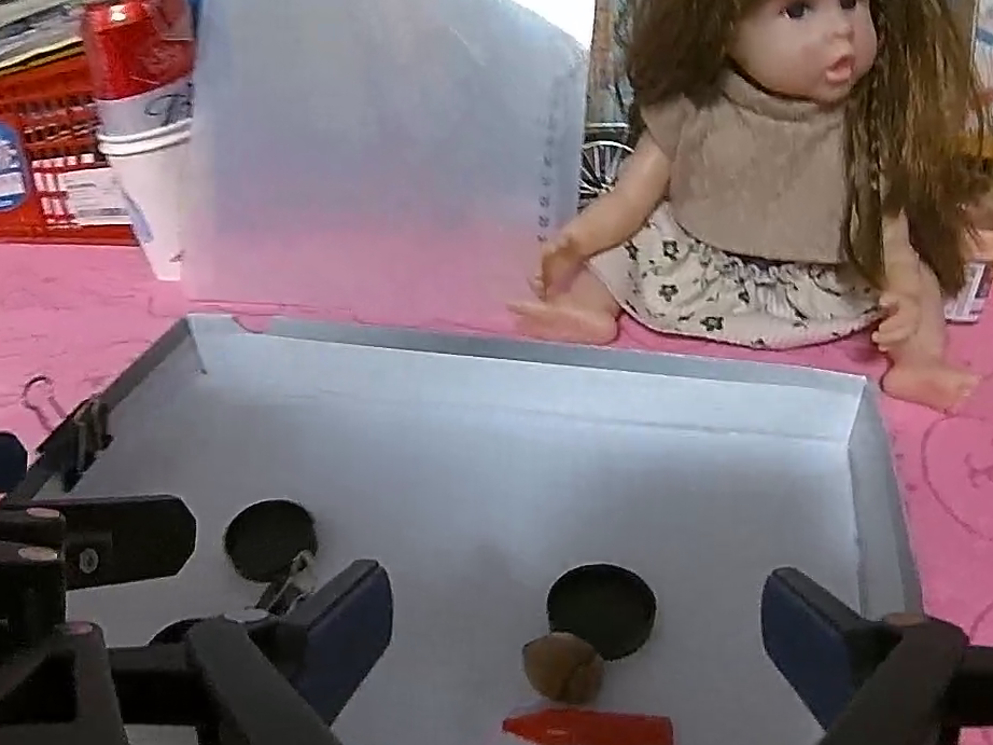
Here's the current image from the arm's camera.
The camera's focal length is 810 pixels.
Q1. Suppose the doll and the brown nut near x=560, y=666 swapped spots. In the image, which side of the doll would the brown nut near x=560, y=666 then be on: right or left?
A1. right

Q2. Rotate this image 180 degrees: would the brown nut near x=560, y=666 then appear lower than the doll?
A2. no

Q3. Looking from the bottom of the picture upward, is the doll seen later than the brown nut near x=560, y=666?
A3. yes

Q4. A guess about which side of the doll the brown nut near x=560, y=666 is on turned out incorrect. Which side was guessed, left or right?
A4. right

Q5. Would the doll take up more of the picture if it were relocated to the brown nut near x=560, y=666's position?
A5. yes

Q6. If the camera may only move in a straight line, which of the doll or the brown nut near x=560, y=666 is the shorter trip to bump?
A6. the brown nut

